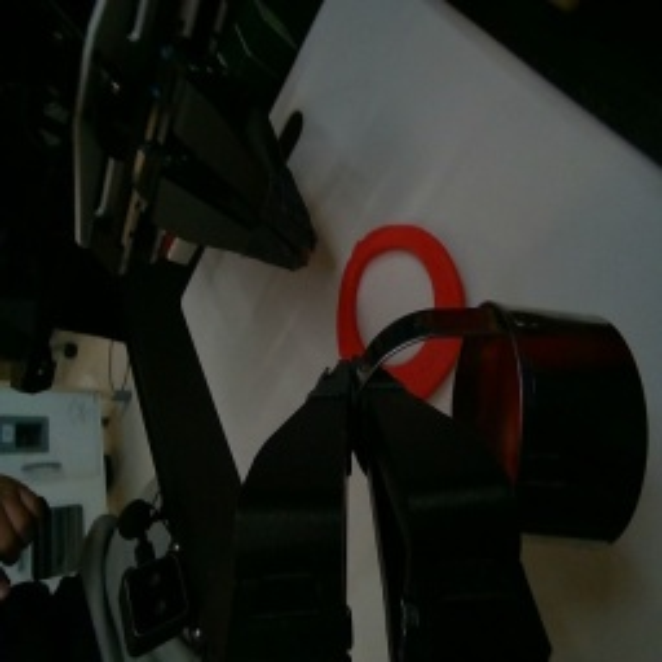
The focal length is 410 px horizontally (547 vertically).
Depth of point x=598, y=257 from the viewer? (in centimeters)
18.2
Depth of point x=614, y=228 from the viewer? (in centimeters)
18.0
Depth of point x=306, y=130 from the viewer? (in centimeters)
30.6
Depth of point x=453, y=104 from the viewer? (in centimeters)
23.4
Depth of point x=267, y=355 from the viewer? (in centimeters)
30.8
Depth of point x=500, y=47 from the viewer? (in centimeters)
22.0
